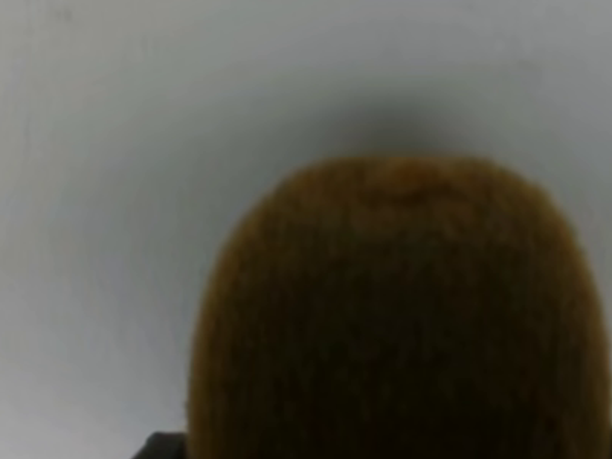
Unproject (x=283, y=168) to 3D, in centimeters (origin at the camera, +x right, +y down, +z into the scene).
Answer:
(-0.3, -0.8, 12.8)

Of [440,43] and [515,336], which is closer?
[515,336]

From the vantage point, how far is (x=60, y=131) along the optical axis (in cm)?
12.4

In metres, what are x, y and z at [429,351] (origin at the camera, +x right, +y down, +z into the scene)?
(0.012, 0.012, 0.092)

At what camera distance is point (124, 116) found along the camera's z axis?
0.404ft

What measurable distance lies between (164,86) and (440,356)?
5.4 cm

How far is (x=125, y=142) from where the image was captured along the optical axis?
124mm

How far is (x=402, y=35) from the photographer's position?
122mm

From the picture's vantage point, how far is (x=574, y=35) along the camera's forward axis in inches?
4.88

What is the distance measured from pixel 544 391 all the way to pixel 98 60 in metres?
0.069

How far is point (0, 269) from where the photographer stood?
0.429ft

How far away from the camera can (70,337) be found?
5.28 inches

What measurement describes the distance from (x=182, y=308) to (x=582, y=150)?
61 mm

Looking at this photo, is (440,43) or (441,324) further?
(440,43)

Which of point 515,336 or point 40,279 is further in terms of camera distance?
point 40,279

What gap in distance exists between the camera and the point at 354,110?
12.6 cm

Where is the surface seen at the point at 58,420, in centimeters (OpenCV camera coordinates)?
(-3.6, 2.8, 13.9)

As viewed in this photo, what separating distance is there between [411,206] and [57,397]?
2.66 inches

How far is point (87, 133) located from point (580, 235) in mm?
70

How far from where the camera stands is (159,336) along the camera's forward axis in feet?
0.443
